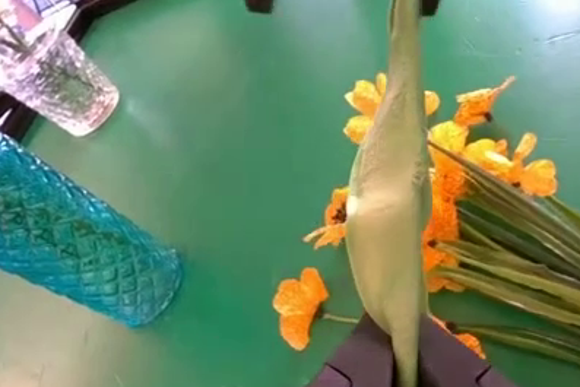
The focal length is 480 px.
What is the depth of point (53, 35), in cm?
41.1
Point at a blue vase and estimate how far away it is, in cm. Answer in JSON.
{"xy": [3, 209], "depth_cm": 20.5}
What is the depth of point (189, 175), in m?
0.35
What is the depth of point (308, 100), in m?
0.33
